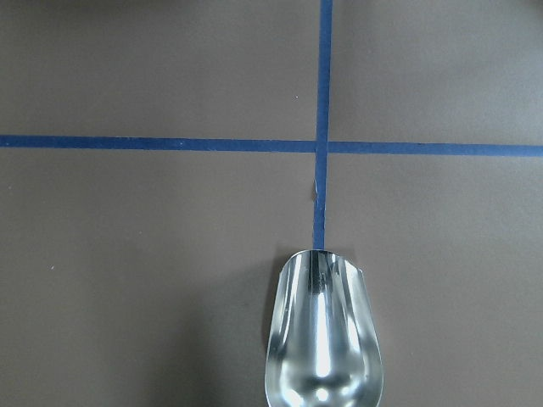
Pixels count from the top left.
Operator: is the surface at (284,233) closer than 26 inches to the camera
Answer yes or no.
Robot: yes
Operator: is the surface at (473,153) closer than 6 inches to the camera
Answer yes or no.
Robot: no
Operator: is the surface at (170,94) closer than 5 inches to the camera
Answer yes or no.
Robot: no
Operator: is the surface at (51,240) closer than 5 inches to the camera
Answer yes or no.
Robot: no
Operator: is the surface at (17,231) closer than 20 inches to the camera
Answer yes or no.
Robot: yes
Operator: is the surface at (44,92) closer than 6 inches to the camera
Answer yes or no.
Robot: no
